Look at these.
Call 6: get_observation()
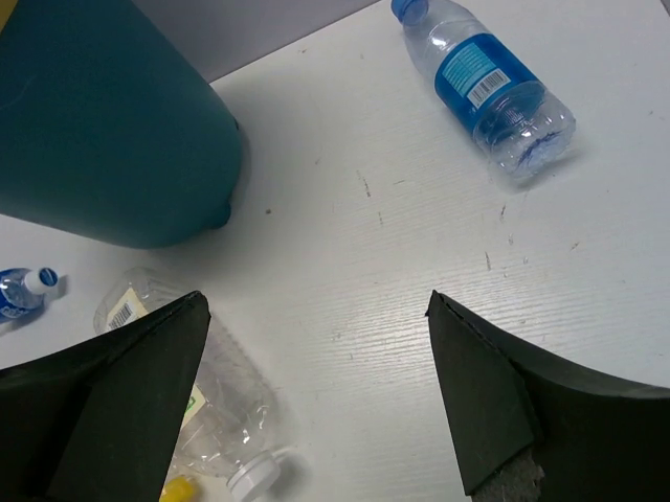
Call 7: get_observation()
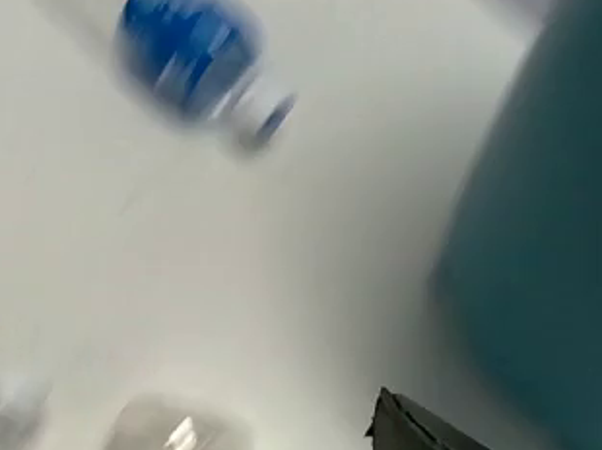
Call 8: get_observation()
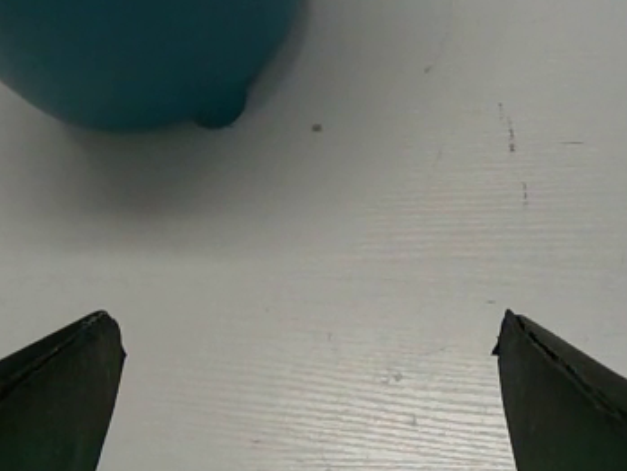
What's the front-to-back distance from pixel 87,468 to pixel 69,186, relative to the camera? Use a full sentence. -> The additional distance from the camera to pixel 69,186, beyond pixel 87,468, is 0.318 meters.
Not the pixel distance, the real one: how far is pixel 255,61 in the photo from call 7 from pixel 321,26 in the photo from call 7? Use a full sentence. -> As the crow flies, pixel 255,61 in the photo from call 7 to pixel 321,26 in the photo from call 7 is 0.095 meters.
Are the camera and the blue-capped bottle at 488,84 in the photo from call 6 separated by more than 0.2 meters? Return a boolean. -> true
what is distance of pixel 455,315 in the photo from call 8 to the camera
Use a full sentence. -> In camera coordinates, pixel 455,315 in the photo from call 8 has a depth of 0.341 meters.
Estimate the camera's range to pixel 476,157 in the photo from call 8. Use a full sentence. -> The range from the camera to pixel 476,157 in the photo from call 8 is 0.378 meters.
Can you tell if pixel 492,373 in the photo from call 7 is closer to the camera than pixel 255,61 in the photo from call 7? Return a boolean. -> true
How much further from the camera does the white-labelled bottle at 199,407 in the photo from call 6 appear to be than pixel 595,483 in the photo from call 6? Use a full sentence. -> Compared with pixel 595,483 in the photo from call 6, the white-labelled bottle at 199,407 in the photo from call 6 is farther from the lens by 0.347 meters.
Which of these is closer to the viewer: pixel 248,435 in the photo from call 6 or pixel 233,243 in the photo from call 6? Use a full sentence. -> The nearer to the camera, of pixel 248,435 in the photo from call 6 and pixel 233,243 in the photo from call 6, is pixel 248,435 in the photo from call 6.
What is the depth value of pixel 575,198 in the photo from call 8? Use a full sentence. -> The distance from the camera to pixel 575,198 in the photo from call 8 is 0.351 meters.
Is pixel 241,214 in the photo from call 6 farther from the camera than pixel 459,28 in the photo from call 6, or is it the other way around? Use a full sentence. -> Ranking pixel 241,214 in the photo from call 6 and pixel 459,28 in the photo from call 6 by depth, the farther comes out as pixel 241,214 in the photo from call 6.
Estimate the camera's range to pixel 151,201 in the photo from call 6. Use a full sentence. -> The z-distance from the camera to pixel 151,201 in the photo from call 6 is 0.372 meters.
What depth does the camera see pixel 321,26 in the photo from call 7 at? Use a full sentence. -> The distance from the camera to pixel 321,26 in the photo from call 7 is 0.557 meters.
